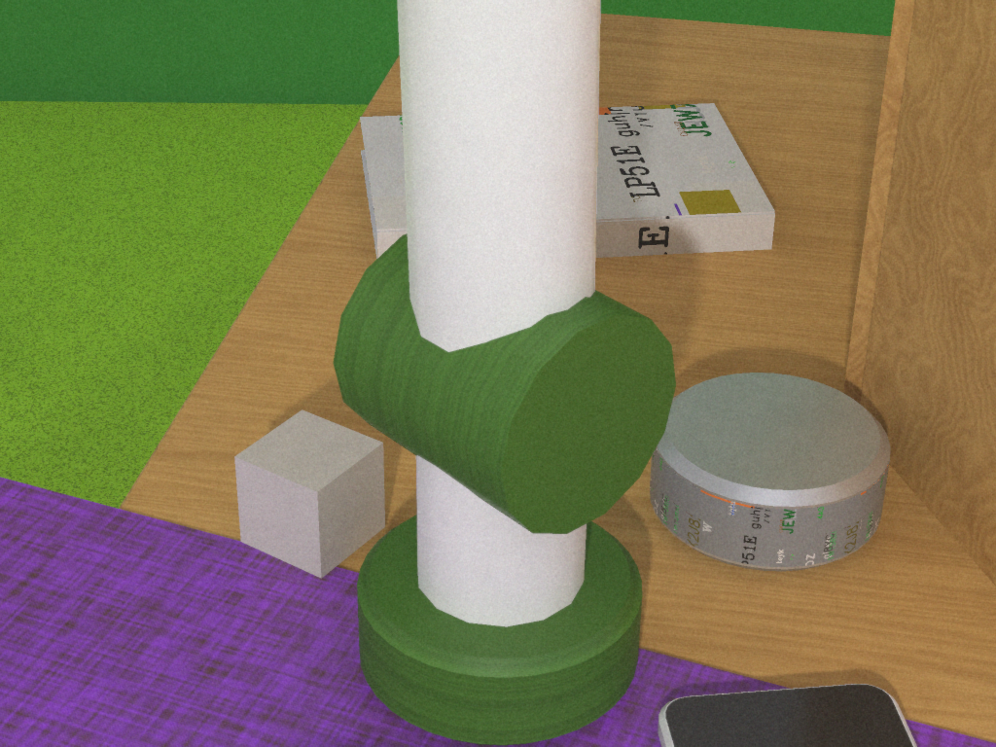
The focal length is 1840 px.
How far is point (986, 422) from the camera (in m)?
0.633
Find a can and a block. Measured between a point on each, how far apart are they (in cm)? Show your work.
Can: pixel (769, 472), depth ≈ 64.0 cm
Block: pixel (310, 492), depth ≈ 62.2 cm
Offset in the image plane ≈ 15.8 cm
Depth offset = 64.0 - 62.2 = 1.8 cm
Distance = √(offset in the image plane² + depth offset²) = √(15.8² + 1.8²) = 15.9 cm
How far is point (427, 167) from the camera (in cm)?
49.1
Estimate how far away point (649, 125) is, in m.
0.927
